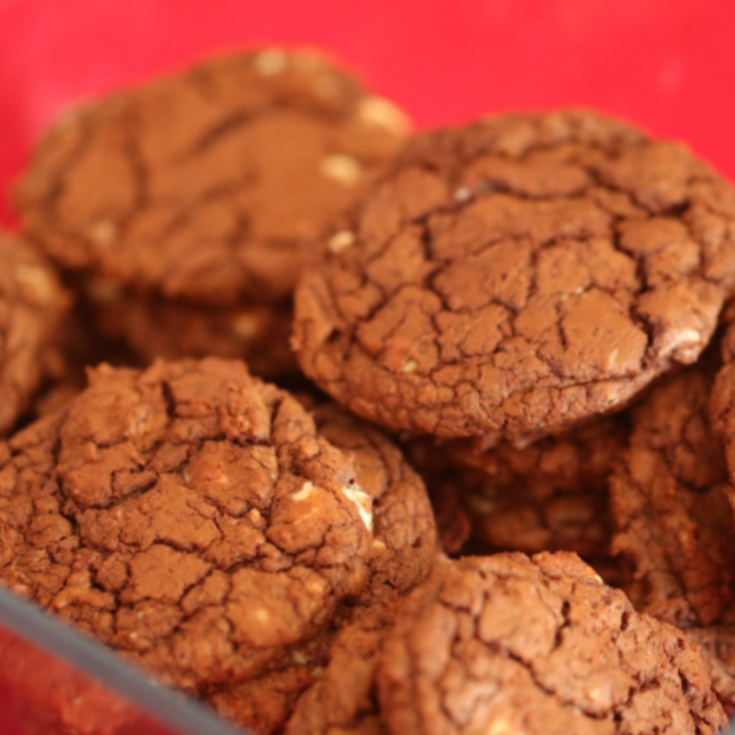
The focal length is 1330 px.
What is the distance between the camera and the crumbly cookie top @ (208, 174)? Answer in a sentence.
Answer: The camera sees the crumbly cookie top @ (208, 174) at a depth of 212 mm.
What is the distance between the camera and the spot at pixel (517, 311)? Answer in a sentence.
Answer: The camera sees the spot at pixel (517, 311) at a depth of 169 mm.
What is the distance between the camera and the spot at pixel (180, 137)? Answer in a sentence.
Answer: The camera sees the spot at pixel (180, 137) at a depth of 218 mm.
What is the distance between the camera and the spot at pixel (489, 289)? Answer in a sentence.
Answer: The camera sees the spot at pixel (489, 289) at a depth of 171 mm.
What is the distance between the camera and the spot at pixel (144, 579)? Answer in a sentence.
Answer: The camera sees the spot at pixel (144, 579) at a depth of 154 mm.
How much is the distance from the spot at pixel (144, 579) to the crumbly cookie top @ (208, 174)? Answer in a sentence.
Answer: Measured point to point, the spot at pixel (144, 579) and the crumbly cookie top @ (208, 174) are 80 mm apart.
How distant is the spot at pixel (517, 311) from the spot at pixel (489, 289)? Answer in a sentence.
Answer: The distance from the spot at pixel (489, 289) to the spot at pixel (517, 311) is 5 mm.
